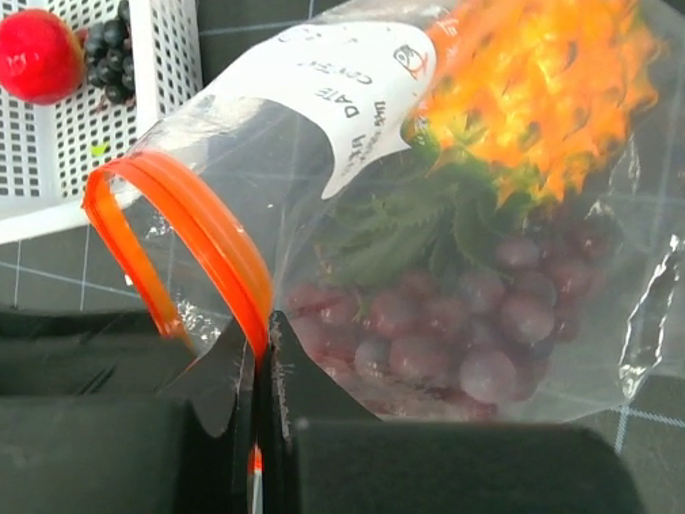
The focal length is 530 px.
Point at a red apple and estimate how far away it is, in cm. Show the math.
Position in the image: (37, 52)
Opposite edges: (6, 88), (68, 25)
Span in the image = sqrt((68 - 6)**2 + (88 - 25)**2) = 88 px
Physical span ~ 7.3 cm
Depth = focal length * physical span / span in the image = 530 * 7.3 / 88 = 44.0 cm
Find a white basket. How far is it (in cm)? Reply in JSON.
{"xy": [6, 164], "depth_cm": 47.9}
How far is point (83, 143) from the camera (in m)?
0.481
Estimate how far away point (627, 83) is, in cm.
26.6
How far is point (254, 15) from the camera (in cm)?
38.9
